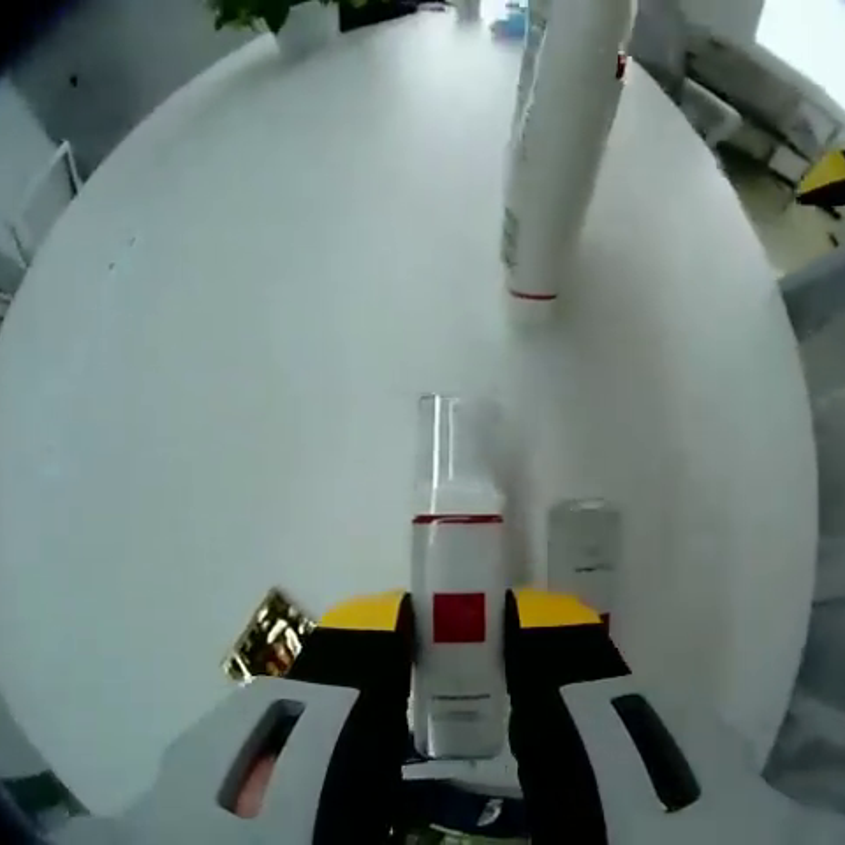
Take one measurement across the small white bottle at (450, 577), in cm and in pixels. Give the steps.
Physical size: about 2.8 cm
Endpoints: (412, 577), (506, 577)
Size in the image = 506 - 412 = 94 px
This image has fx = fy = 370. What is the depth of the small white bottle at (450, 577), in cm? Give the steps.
Distance = focal length * physical size / size in the image = 370 * 2.8 / 94 = 11.0 cm
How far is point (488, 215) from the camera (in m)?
0.21
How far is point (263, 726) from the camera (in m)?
0.04
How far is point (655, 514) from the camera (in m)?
0.15
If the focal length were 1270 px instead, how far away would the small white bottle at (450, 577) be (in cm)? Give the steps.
Distance = focal length * physical size / size in the image = 1270 * 2.8 / 94 = 37.8 cm
